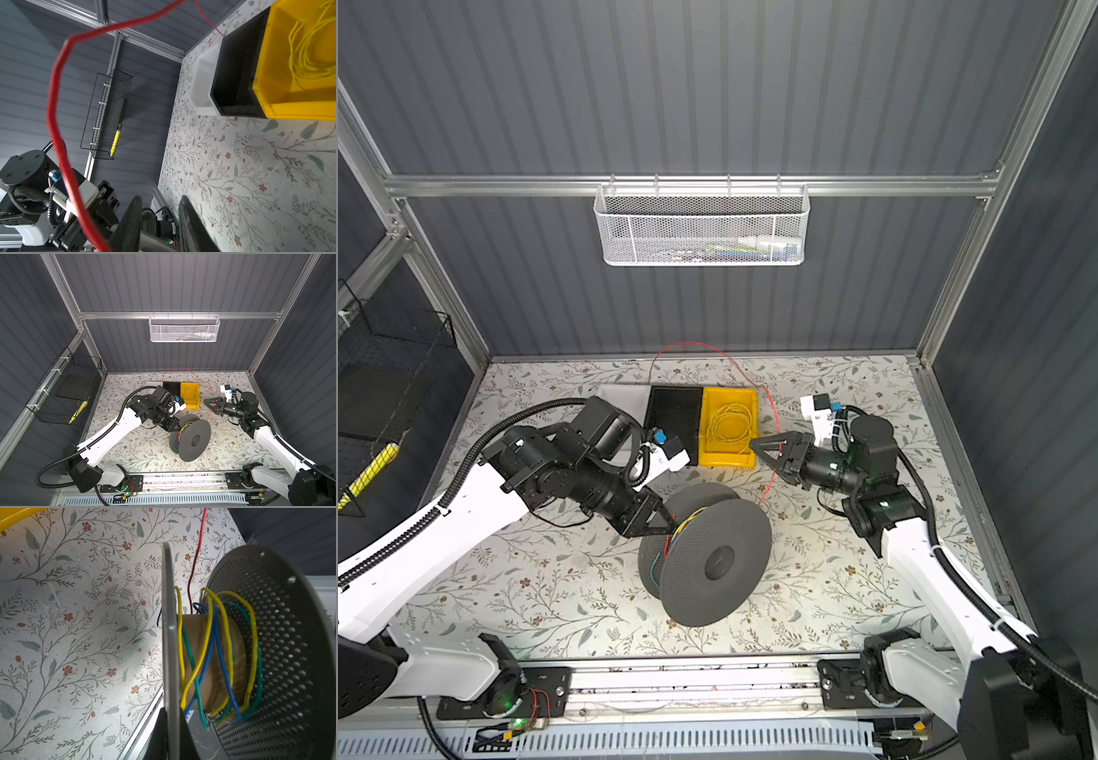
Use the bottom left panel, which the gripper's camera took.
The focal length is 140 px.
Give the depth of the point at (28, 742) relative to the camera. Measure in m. 0.227 metres.
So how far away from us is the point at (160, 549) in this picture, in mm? 344 millimetres from the camera.
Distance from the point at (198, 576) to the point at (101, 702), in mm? It's about 376 millimetres.
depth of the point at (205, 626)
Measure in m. Close to 0.115 metres.
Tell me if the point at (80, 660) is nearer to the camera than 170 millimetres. no
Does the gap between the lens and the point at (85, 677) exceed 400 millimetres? no
